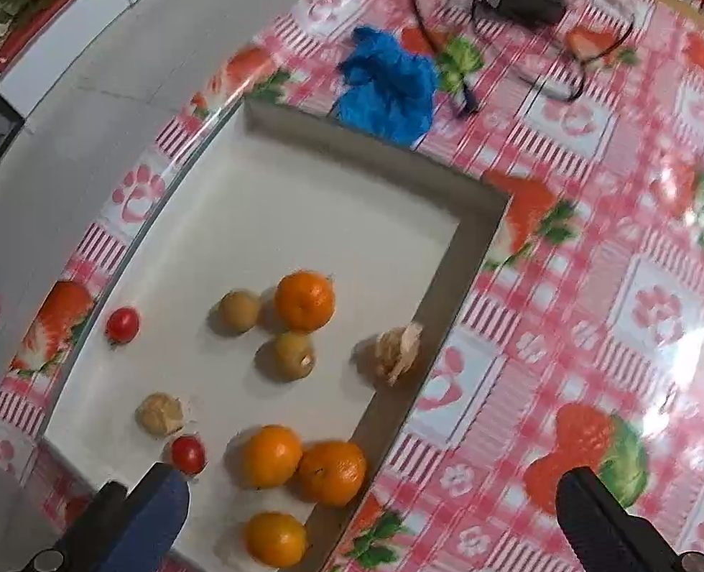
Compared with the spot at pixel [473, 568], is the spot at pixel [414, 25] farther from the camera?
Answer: Yes
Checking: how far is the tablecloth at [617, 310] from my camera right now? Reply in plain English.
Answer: Maybe 262 millimetres.
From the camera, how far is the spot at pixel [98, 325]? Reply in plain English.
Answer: 265 millimetres from the camera.
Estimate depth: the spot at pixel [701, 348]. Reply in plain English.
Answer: Its depth is about 246 millimetres.
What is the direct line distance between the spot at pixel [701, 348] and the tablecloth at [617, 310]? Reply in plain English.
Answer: I'd say 79 millimetres.
